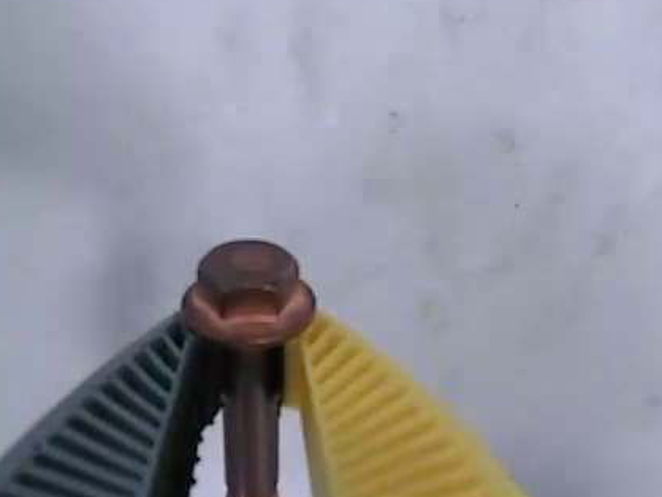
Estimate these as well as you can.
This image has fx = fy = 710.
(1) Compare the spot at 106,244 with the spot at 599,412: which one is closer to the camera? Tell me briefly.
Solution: The closer one is the spot at 106,244.
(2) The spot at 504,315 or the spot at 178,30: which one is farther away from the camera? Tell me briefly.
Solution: Looks like the spot at 504,315.
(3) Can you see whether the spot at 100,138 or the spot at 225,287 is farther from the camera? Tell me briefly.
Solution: The spot at 100,138 is further away.
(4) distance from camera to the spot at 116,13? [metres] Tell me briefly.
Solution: It's about 0.124 m away.
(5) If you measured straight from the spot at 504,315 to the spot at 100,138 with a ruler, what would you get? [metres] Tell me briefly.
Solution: It comes to 0.099 m.
